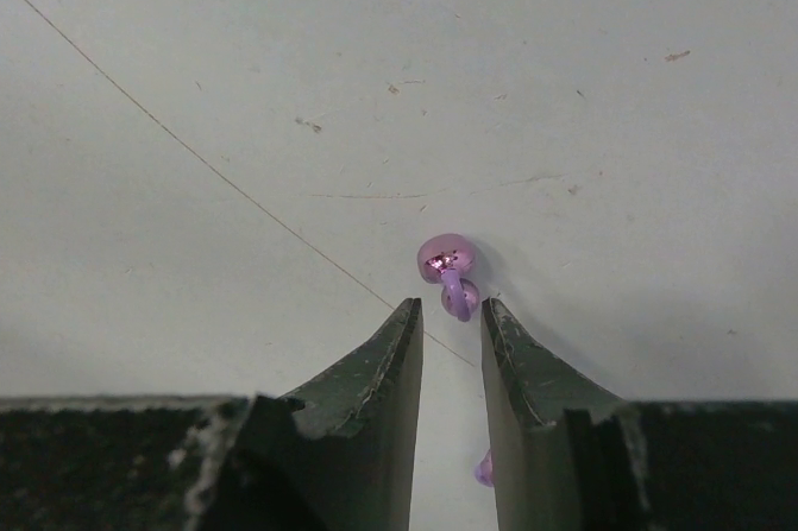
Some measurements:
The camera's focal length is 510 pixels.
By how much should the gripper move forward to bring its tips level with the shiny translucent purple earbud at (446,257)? Approximately 2.0 cm
